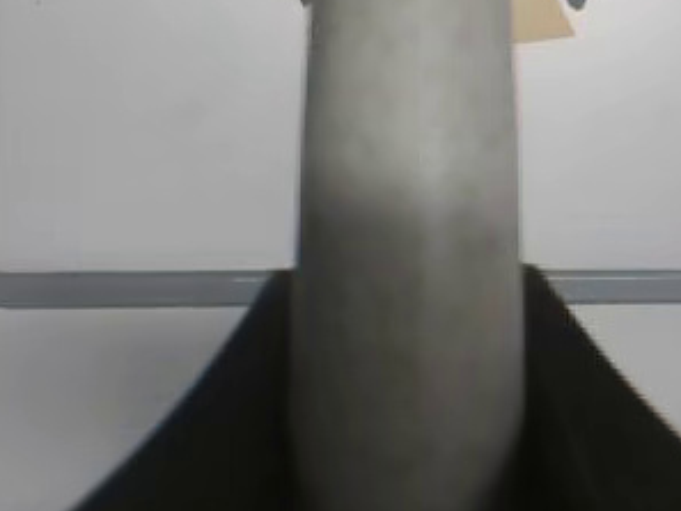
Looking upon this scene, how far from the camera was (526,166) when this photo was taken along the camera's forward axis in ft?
0.864

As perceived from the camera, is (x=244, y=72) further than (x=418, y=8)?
Yes

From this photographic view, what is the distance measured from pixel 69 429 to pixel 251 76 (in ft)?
0.308

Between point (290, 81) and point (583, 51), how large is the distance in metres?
0.070

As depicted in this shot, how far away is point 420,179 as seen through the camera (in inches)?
2.98

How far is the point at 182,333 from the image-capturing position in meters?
0.275

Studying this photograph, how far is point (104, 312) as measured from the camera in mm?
275

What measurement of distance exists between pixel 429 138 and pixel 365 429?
0.020 meters

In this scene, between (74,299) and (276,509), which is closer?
(276,509)

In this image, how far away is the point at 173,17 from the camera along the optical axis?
10.28 inches

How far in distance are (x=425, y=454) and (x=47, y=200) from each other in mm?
205

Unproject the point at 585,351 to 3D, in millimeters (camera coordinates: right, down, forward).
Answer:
(21, 8, 99)

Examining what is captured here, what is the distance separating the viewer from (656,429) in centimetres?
8.7

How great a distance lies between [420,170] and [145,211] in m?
0.198

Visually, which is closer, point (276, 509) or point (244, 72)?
point (276, 509)

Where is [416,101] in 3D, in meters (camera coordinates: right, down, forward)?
(0.005, -0.010, 0.076)

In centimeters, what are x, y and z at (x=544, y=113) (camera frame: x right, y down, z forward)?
(4.8, -3.3, 26.2)

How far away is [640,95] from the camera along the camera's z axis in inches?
10.28

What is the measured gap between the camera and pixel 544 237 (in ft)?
0.871

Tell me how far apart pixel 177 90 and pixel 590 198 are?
3.96 inches

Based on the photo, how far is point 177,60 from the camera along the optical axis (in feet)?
0.861
